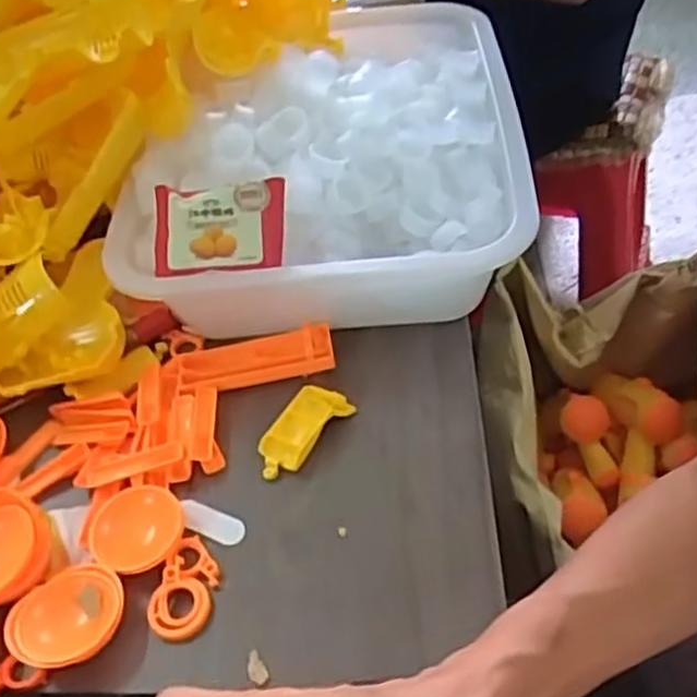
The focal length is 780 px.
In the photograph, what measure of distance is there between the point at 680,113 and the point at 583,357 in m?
1.533

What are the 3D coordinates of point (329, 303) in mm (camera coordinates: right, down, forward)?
(-13, -31, 531)

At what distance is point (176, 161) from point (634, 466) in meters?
0.667

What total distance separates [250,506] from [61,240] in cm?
24.6

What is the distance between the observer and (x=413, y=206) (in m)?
0.554

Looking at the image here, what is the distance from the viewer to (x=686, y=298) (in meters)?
0.959

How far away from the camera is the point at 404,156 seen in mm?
572

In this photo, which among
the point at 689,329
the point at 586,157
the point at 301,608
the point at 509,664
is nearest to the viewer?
the point at 509,664

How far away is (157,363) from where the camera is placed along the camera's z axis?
569mm

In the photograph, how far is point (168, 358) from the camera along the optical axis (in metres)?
0.589

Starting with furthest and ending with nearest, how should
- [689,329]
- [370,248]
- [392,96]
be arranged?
[689,329] → [392,96] → [370,248]

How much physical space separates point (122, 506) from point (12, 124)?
28.7 centimetres

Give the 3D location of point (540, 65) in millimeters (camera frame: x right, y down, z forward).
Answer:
(234, -344, 937)

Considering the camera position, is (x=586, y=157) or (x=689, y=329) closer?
(x=689, y=329)

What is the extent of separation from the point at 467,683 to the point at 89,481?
29.2 centimetres

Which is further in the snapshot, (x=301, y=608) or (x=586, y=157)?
(x=586, y=157)

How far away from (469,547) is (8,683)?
10.36 inches

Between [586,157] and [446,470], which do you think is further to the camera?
[586,157]

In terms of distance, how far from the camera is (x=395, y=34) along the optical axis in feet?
2.409

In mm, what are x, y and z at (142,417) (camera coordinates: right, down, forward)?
(-139, 46, 531)

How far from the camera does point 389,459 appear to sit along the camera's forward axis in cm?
49.3

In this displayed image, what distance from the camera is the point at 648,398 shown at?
976mm

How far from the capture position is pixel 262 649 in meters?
0.428
